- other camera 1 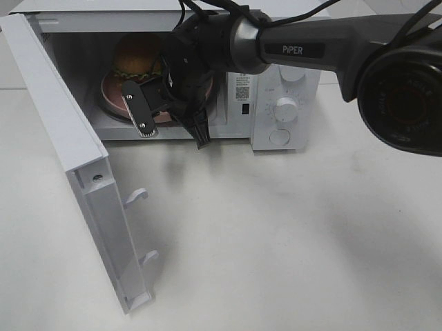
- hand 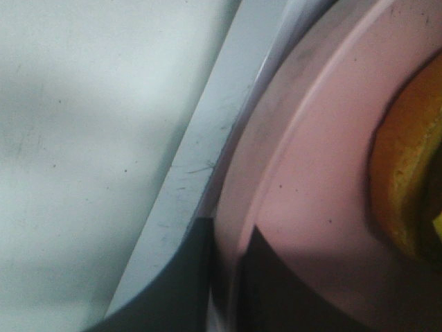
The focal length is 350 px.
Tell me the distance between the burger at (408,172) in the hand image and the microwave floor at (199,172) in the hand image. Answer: 7.6 centimetres
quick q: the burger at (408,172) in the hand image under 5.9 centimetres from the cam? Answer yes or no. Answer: no
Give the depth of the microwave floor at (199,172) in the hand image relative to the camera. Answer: 14.1 centimetres
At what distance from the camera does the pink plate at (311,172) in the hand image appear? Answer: 11.5 centimetres
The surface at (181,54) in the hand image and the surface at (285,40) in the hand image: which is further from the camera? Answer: the surface at (181,54) in the hand image
